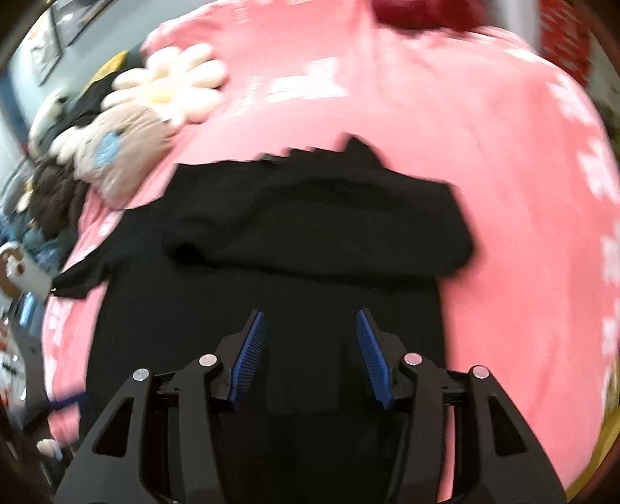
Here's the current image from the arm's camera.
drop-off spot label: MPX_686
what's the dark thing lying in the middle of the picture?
it's a black piece of clothing, partly folded over.
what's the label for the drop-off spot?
the drop-off spot label is MPX_686.
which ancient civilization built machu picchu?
machu picchu was built by the inca.
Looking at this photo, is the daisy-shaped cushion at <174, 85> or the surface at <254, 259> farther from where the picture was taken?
The daisy-shaped cushion at <174, 85>.
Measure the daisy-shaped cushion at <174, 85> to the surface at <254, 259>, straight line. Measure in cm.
89.1cm.
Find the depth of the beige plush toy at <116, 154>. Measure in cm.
41.7cm.
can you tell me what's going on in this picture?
a gripper is held over a black garment spread on a pink bed with white patterns, with some plush toys and cushions off to the upper left.
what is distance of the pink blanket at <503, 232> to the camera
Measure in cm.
21.5cm.
